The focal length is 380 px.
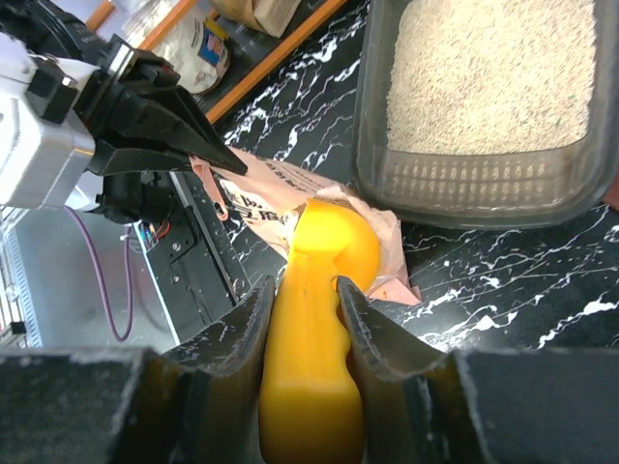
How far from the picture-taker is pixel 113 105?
201 mm

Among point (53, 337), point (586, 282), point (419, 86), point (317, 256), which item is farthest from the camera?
point (53, 337)

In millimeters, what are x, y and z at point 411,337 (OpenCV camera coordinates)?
(22, 23, 86)

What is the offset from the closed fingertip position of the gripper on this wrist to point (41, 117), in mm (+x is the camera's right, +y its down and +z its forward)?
(-107, -67, 1)

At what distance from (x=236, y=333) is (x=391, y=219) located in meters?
0.227

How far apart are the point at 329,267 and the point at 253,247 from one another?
439 millimetres

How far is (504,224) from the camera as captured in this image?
1.219ft

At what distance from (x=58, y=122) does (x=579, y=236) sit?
46.9 centimetres

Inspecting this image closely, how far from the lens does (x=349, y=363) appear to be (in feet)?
0.292

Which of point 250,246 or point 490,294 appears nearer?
point 490,294

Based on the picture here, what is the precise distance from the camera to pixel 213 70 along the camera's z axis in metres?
0.605

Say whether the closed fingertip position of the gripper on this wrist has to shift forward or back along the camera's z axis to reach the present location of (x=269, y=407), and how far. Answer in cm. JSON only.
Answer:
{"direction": "back", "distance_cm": 7.0}

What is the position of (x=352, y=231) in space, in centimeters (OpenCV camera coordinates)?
(2.0, -0.2, 19.4)

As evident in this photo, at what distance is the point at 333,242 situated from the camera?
0.612 ft

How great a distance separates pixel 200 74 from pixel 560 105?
49.8cm

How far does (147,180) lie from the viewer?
645 mm

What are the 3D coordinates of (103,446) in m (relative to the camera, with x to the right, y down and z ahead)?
(-0.017, 0.017, 0.030)

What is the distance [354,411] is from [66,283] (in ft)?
2.834

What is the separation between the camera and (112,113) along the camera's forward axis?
204mm

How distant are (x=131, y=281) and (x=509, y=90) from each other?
0.661m

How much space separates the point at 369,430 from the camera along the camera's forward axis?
0.213 ft

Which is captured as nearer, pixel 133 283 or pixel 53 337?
pixel 133 283

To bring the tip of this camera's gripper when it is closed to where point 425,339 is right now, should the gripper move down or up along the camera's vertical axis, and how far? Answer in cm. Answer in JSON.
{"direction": "down", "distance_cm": 10.7}

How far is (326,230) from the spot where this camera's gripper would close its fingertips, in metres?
0.047

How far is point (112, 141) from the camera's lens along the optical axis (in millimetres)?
216

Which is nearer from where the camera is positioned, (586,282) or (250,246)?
(586,282)

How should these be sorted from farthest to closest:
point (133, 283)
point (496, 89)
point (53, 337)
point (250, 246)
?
point (53, 337) > point (133, 283) > point (250, 246) > point (496, 89)
